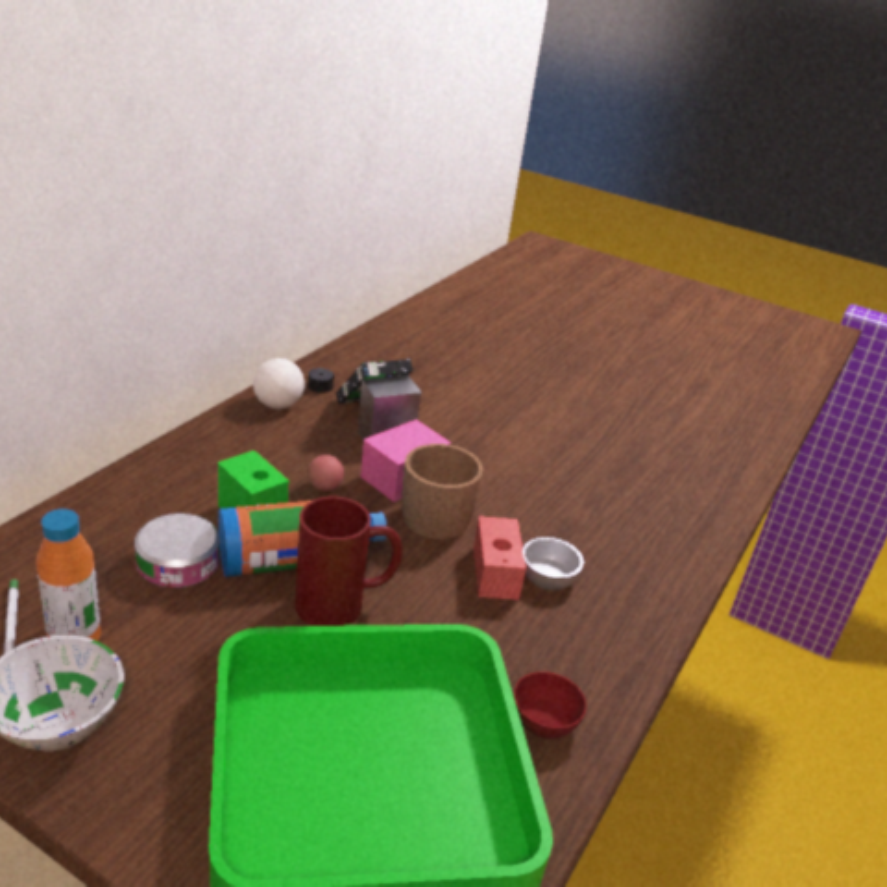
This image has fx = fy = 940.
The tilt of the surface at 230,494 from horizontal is 90 degrees.
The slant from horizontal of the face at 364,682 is 0 degrees.
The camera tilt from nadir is 58 degrees.
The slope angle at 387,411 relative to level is 90 degrees.
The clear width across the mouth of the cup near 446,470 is 3 in.
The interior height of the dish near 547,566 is 1 in.
